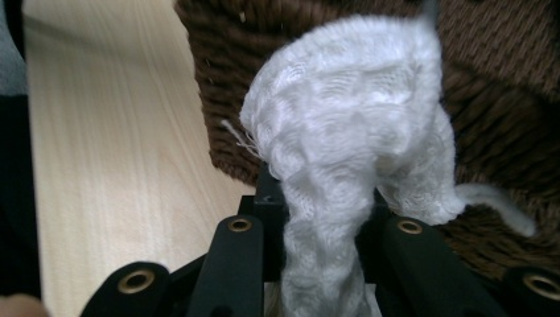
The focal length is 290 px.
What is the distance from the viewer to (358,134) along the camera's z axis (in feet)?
0.225

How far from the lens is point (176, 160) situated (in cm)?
18.0

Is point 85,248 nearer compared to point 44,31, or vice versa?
point 85,248

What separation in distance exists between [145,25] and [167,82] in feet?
0.230

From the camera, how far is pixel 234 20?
0.085 meters

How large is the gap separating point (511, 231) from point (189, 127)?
180 millimetres

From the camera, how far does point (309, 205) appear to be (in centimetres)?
7.4

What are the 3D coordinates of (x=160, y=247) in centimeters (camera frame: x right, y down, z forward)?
(-6.4, 4.8, 15.3)

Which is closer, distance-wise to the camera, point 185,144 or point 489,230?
point 489,230

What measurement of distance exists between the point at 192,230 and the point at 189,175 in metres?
0.035

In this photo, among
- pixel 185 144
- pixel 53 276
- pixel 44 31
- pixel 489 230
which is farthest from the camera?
pixel 44 31

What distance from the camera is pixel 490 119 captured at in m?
0.080

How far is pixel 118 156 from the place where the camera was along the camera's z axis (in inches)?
6.96

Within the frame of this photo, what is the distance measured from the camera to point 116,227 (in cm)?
15.5

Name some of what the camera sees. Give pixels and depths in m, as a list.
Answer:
- cloth [344, 119]: 0.069 m

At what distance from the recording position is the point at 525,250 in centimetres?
11.7

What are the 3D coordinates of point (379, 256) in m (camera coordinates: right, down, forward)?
(0.027, 0.026, 0.077)

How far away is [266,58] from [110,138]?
15.1 centimetres
